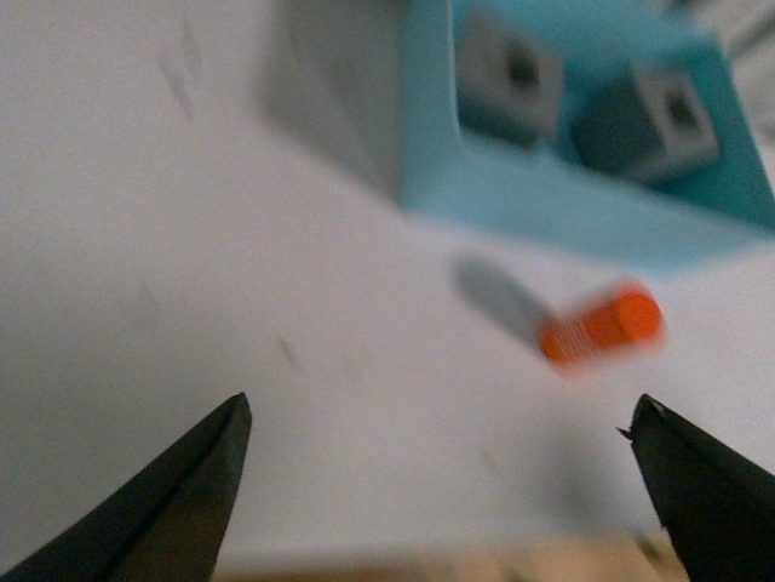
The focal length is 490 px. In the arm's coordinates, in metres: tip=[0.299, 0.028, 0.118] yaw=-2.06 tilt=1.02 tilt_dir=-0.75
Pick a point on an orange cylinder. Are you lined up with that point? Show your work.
Orange cylinder: at (625, 318)
Spot straight below the gripper: (255, 479)
Offset right in the picture ~ 0.210 m
Offset up in the picture ~ 0.101 m
Picture right, in the arm's axes = (cos(yaw), sin(yaw)) = (cos(-2.06), sin(-2.06)) = (-0.470, -0.883)
Picture up, in the arm's axes = (-sin(yaw), cos(yaw)) = (0.883, -0.470)
Move = offset right * picture right + offset up * picture up = 0.210 * (-0.470, -0.883) + 0.101 * (0.883, -0.470) = (-0.010, -0.233) m
Target = tip + move = (0.299, 0.028) + (-0.010, -0.233) = (0.289, -0.205) m
Length of the move = sqrt((-0.010)**2 + (-0.233)**2) = 0.233 m
Lined up (within 0.02 m)? 0.233 >= 0.02, so no
